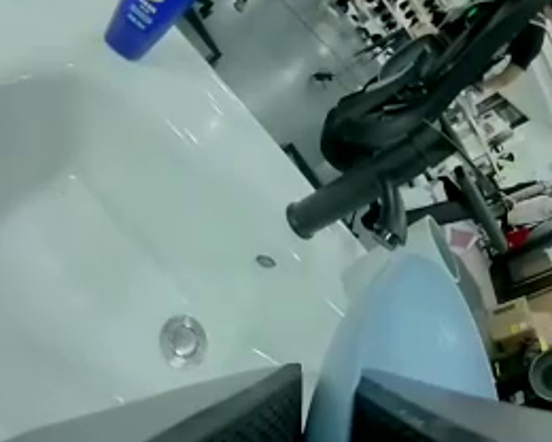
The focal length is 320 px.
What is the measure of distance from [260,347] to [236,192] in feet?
0.600

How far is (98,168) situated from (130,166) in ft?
0.109

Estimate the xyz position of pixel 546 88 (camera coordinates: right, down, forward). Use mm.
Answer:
(4244, -2118, 3815)

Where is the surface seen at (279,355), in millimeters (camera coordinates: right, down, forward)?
(2, 161, 367)

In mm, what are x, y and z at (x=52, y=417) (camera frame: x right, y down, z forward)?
(-202, 174, 233)

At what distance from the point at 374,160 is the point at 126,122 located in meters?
0.235

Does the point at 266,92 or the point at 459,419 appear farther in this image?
the point at 266,92

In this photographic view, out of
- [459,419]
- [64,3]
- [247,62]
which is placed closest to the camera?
[459,419]

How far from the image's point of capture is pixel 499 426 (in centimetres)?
5.7

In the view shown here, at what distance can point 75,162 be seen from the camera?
11.26 inches

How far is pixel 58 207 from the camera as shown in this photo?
11.18 inches

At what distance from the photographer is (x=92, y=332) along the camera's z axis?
0.279 meters

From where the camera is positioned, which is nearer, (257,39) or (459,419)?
(459,419)

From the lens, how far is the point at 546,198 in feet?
11.808

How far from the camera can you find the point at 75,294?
27.8 cm

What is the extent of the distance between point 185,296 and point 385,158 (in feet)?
0.827

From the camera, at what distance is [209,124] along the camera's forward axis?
320 mm

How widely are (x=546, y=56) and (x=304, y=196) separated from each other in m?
5.770

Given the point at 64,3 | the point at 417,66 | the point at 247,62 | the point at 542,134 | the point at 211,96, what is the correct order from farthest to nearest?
the point at 542,134 > the point at 247,62 > the point at 417,66 > the point at 211,96 > the point at 64,3

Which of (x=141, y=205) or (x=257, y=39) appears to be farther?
(x=257, y=39)

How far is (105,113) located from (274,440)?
284 millimetres

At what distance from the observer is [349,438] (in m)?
0.088

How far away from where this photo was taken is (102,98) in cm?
25.8
